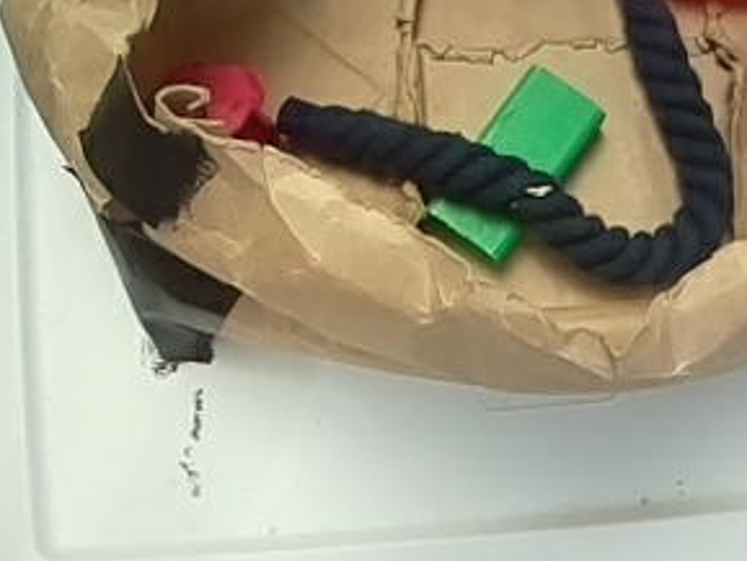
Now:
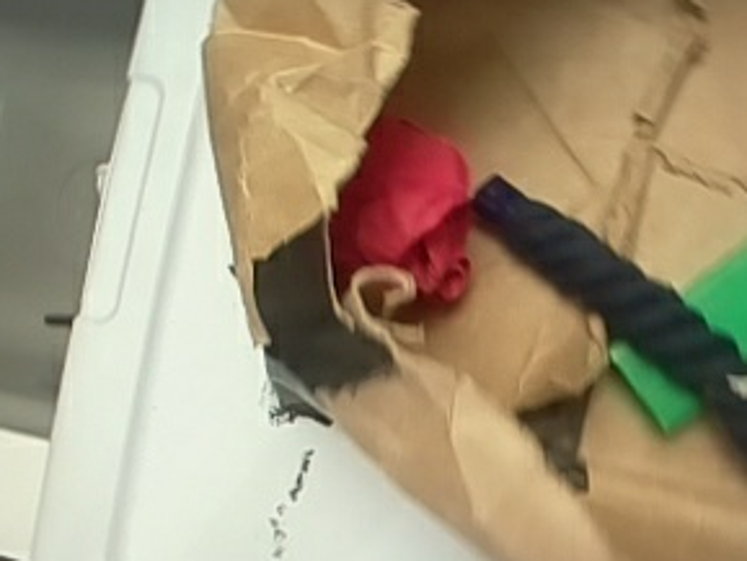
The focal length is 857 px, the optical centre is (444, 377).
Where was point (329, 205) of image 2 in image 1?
[123, 52]
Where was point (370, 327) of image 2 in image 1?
[179, 122]
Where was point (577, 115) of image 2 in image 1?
[348, 35]
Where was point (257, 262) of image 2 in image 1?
[82, 134]
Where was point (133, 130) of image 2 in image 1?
out of view
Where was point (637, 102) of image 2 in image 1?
[394, 10]
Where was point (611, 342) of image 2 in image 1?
[427, 200]
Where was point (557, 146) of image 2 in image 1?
[338, 65]
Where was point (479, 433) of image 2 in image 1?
[294, 187]
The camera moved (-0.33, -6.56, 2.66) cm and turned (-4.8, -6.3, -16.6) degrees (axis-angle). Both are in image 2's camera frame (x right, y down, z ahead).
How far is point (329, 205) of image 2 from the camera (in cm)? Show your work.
In image 1: (123, 52)
Lens distortion: small
Without the rotation = (123, 52) rotated by (4.8, 6.3, 16.6) degrees = (331, -88)
Shift in y = -88 − 205 = -293 px
Pixels from centre = -88 − 377 = -465 px
Depth = (focal length × move down − pixels from centre × move ahead) ÷ shift = (857 × (-6.56) − (-465) × 2.66) ÷ (-293) = (-5621.92 − (-1236.9)) ÷ (-293) = -4385.02 ÷ (-293) = 15.0 cm
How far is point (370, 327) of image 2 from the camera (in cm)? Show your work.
In image 1: (179, 122)
Lens distortion: small
Without the rotation = (179, 122) rotated by (4.8, 6.3, 16.6) degrees = (365, -4)
Shift in y = -4 − 327 = -331 px
Pixels from centre = -4 − 377 = -381 px
Depth = (focal length × move down − pixels from centre × move ahead) ÷ shift = (857 × (-6.56) − (-381) × 2.66) ÷ (-331) = (-5621.92 − (-1013.46)) ÷ (-331) = -4608.46 ÷ (-331) = 13.9 cm
